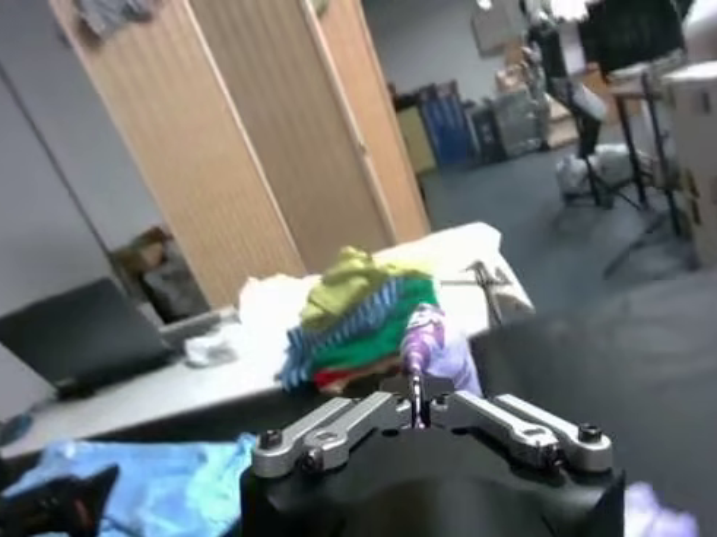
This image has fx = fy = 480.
Could you estimate how far pixel column 567, row 69 is from the camera? Answer in a sentence.
=> The depth is 2.69 meters.
Tell me the distance between the camera and pixel column 332, row 151. Tell me briefly.
=> Roughly 2.13 meters from the viewpoint.
Tell me the distance between pixel column 332, row 151 and pixel column 567, row 69. Tell me briefly.
=> 1.58 meters or so.
From where the camera stands, is pixel column 516, row 374 or pixel column 273, row 162 closer? Tell me briefly.
=> Pixel column 516, row 374, by the look of it.
Please verify whether the lens is less than 3 meters from pixel column 487, row 80. Write 1 for yes and 0 for no.
=> 0
